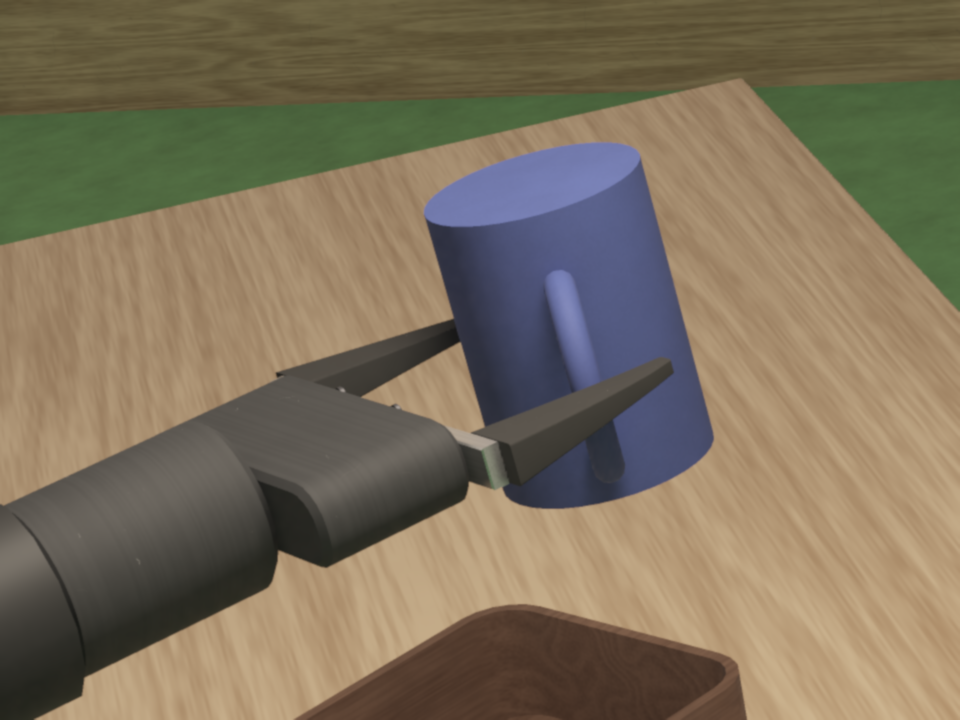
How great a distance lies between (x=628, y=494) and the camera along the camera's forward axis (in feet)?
3.829

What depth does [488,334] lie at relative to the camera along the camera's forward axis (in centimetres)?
115.9

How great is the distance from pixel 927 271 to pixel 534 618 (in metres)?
2.208

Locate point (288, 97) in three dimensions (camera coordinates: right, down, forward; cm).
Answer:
(-23.8, -32.7, 464.5)

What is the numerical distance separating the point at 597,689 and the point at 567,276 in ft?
1.477

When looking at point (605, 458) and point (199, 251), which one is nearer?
point (605, 458)

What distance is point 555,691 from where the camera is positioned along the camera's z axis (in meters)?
1.575

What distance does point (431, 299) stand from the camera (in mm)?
2096

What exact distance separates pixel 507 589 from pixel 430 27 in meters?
2.851

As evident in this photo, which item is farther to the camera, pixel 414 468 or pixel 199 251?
pixel 199 251

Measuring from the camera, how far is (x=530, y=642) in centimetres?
157.3

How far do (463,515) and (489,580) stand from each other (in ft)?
0.266

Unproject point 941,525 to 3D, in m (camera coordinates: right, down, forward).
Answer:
(0.210, 0.075, 1.699)

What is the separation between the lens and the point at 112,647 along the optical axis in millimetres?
1075

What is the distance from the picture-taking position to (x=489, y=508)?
1809mm

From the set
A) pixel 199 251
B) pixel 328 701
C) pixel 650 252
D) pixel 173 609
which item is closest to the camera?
pixel 173 609

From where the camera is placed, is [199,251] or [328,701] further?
[199,251]

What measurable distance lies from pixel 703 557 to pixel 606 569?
0.148 feet

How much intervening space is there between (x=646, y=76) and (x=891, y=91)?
1.039ft

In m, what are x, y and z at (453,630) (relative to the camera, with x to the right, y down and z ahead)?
(-0.011, 0.113, 1.562)

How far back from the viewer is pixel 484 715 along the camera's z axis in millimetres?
1581

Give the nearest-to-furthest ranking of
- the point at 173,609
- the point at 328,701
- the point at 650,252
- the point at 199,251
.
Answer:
the point at 173,609 < the point at 650,252 < the point at 328,701 < the point at 199,251

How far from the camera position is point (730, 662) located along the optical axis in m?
1.488
